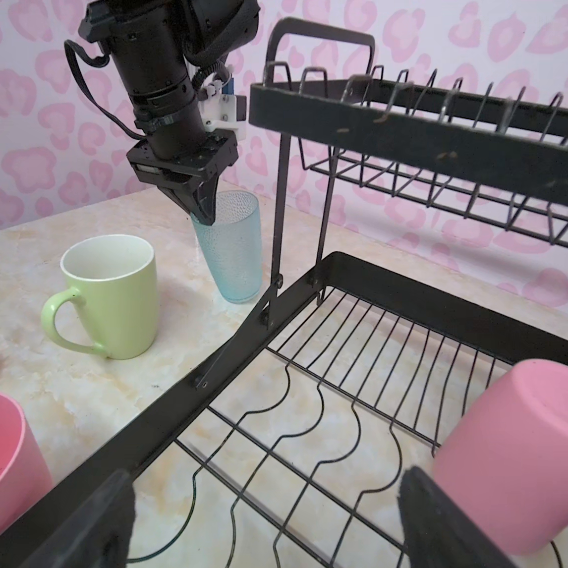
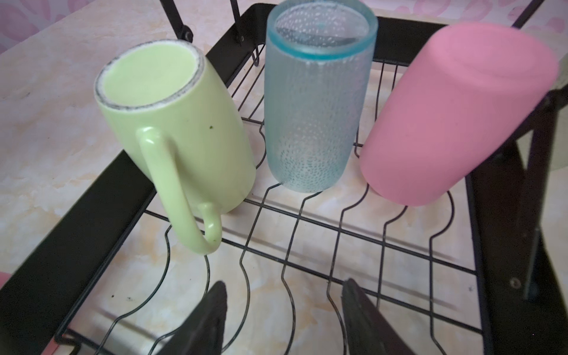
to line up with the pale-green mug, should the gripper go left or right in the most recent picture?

left

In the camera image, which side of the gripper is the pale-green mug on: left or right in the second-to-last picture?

left

